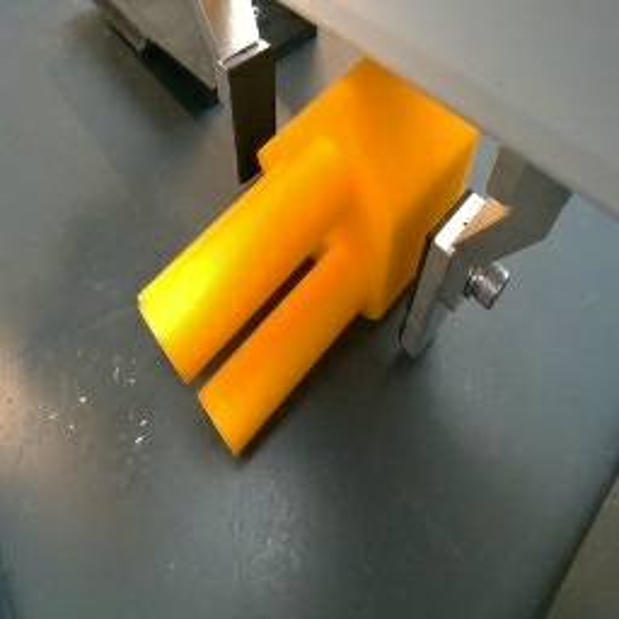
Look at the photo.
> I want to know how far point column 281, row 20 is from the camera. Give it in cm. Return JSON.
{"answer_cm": 22.1}
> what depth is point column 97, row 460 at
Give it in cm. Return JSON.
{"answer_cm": 12.3}
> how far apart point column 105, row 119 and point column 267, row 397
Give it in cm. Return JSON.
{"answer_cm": 15.7}
